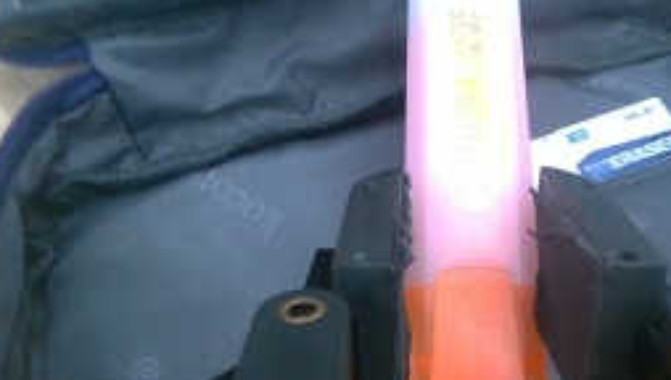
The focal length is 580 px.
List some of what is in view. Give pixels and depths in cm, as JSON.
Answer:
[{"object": "white eraser", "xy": [619, 154], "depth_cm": 13.5}, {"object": "orange highlighter", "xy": [466, 172], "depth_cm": 9.2}]

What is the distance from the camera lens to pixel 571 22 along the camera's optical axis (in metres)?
0.17

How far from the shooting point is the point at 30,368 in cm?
13.5

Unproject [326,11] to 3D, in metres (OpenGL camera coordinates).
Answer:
(-0.002, 0.050, -0.161)

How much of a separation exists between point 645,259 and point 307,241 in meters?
0.09

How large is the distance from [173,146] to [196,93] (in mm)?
16

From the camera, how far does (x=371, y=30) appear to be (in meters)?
0.16

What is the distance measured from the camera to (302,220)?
150 mm

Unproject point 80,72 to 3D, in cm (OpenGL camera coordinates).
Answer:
(-6.4, 3.0, -15.6)

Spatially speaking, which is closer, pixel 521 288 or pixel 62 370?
pixel 521 288

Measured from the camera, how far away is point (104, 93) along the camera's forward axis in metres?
0.16

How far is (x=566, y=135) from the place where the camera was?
0.457 feet

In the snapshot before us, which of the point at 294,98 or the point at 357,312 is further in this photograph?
the point at 294,98

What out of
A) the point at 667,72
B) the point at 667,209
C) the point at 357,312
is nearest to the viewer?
the point at 357,312

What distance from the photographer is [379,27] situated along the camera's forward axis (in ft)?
0.53

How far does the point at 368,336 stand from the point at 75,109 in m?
0.11

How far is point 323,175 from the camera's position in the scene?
15.5cm

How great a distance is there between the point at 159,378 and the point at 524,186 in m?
0.09
